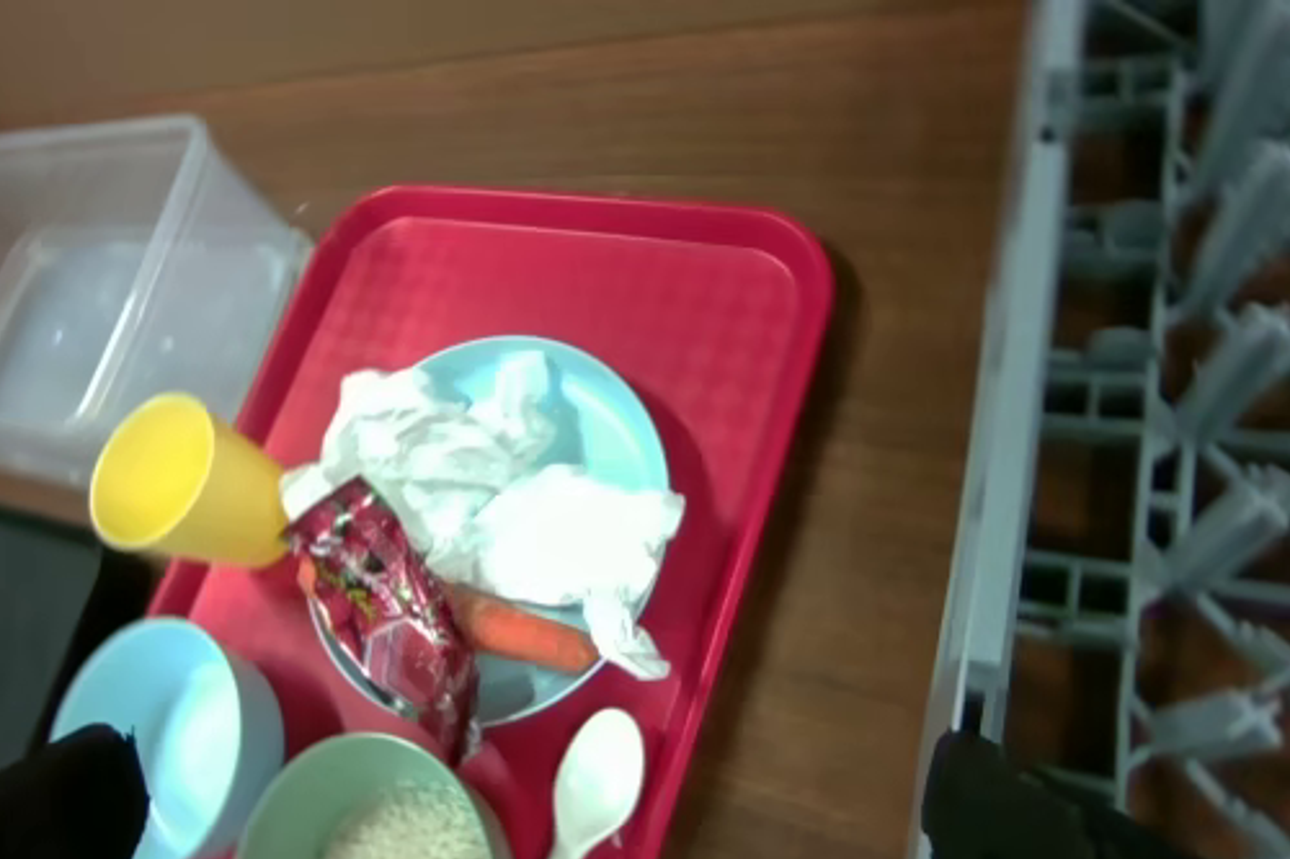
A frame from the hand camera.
(1) in the photo, does the dishwasher rack at pixel column 1131, row 60 have to go down or up to get to the red wrapper?
Solution: down
(2) Against the plate at pixel column 607, row 439, is the dishwasher rack at pixel column 1131, row 60 positioned right or left in this shot?
Solution: right
(3) Horizontal direction for moving the dishwasher rack at pixel column 1131, row 60 to the red wrapper? (left/right)
Solution: left
(4) Does the red wrapper measure less than 0.12 m in width? Return a boolean.
Solution: true
(5) Judging by the image, which way, down or up, should the red wrapper go to reach the plate at pixel column 607, row 439?
Solution: up
(6) What horizontal direction, left or right, takes the red tray at pixel column 682, row 287 to the red wrapper in this picture?
Solution: left
(7) In image coordinates, must the red tray at pixel column 682, row 287 move up or down to reach the red wrapper?
Solution: down
